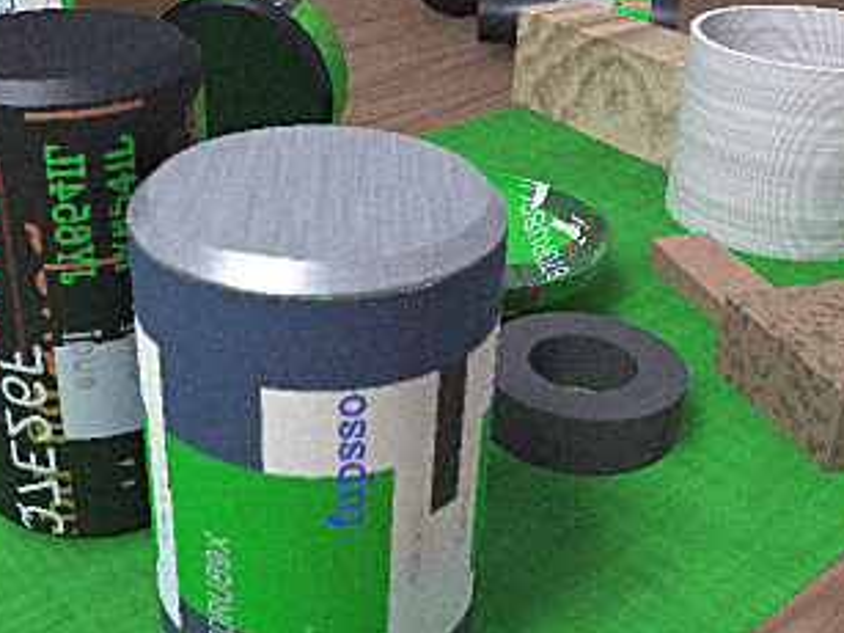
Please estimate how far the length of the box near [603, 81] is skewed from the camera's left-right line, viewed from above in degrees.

54

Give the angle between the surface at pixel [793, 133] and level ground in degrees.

90

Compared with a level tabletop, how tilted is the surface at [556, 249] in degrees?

34

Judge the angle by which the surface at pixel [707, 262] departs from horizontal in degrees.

1

